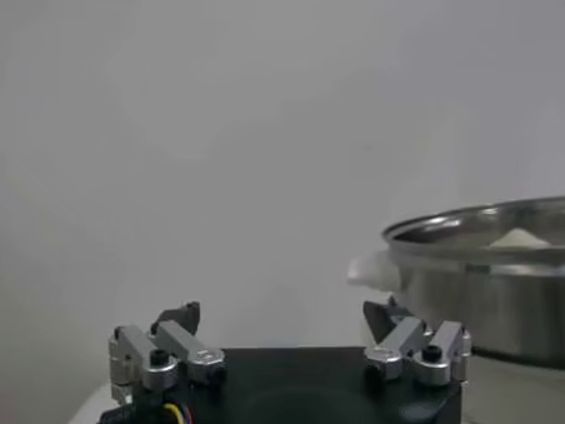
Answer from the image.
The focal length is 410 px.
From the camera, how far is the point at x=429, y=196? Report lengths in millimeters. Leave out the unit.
681
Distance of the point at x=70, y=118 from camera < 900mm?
yes
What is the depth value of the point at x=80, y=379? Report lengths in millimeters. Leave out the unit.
659
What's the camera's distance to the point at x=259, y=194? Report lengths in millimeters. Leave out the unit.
661
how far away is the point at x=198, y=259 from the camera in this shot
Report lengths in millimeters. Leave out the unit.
662
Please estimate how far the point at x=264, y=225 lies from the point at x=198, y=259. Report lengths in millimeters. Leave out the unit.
120
